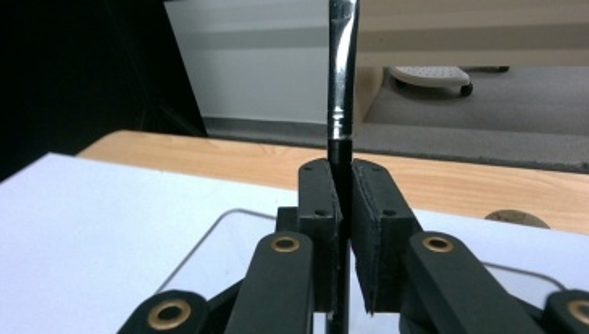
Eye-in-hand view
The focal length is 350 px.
Measured point to point, the spot at (441, 275) and the brush near (341, 71) are 2.2 inches apart.
Measured point to point, the spot at (549, 36) and the spot at (73, 75) are 61.4 inches apart.
Measured point to point, the spot at (66, 97) and the spot at (572, 5) are 63.6 inches apart.
Measured point to point, the spot at (388, 83) and the spot at (47, 28) are 59.5 inches apart.
